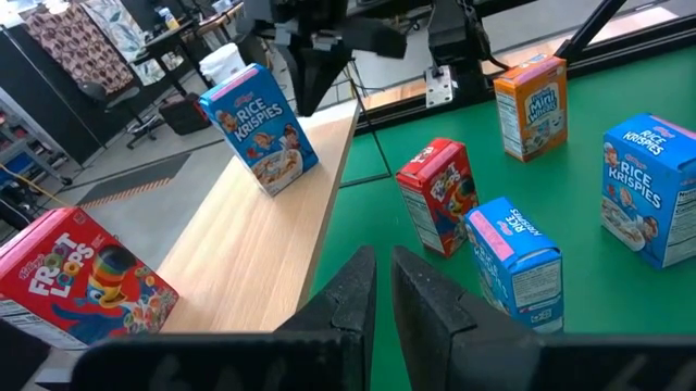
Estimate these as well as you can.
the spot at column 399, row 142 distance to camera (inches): 25.9
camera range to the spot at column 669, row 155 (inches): 10.4
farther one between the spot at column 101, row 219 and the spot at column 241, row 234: spot at column 101, row 219
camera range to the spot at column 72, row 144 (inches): 169.7
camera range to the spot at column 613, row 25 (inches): 26.2
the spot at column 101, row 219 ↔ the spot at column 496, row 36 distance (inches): 150.6
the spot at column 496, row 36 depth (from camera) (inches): 115.7
